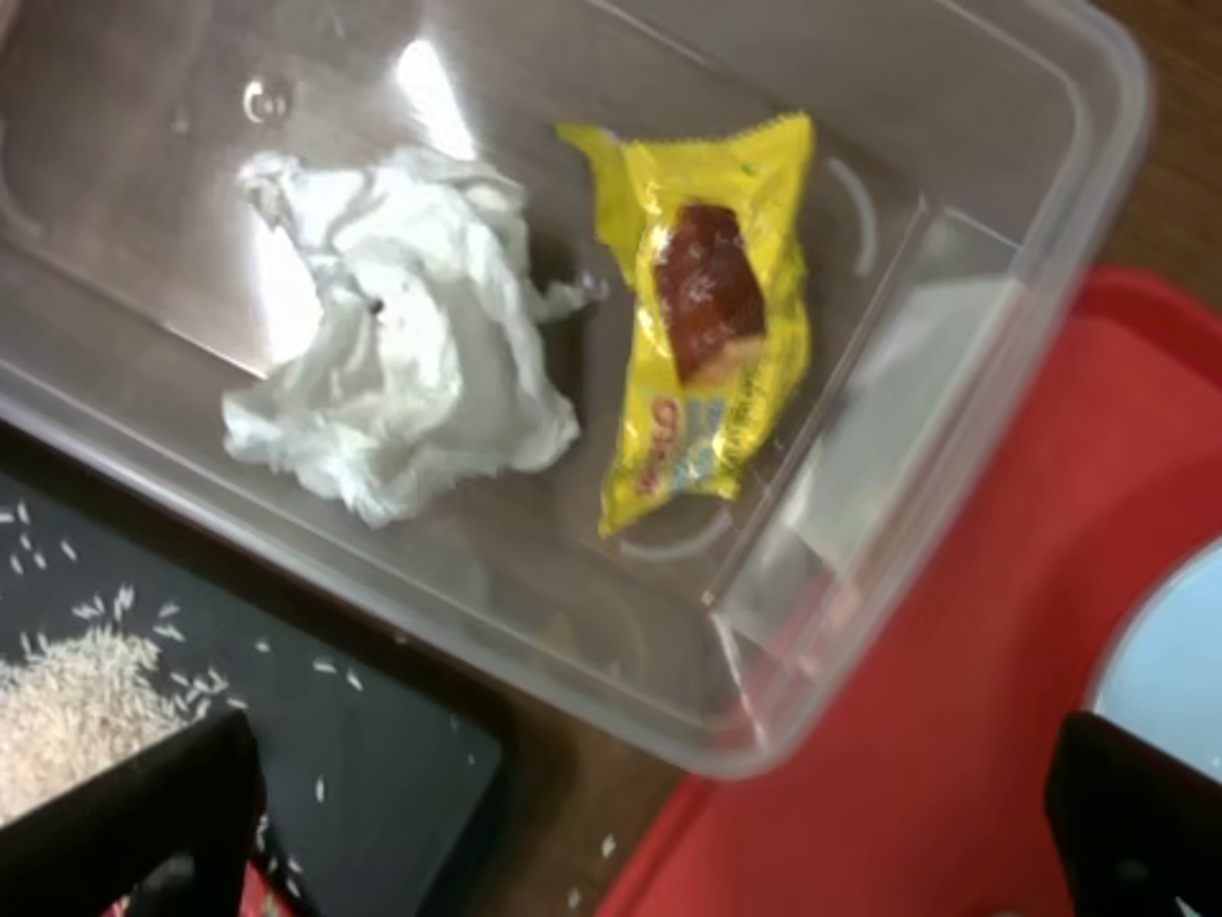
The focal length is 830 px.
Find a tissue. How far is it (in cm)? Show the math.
Position in the image: (413, 406)
Endpoints: (398, 519), (412, 147)
Span in the image = sqrt((412 - 398)**2 + (519 - 147)**2) = 372 px
Physical span ~ 9.7 cm
Depth = focal length * physical span / span in the image = 830 * 9.7 / 372 = 21.6 cm
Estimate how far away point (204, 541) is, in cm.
27.9
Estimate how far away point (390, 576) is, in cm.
19.3
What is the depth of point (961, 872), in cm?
28.8
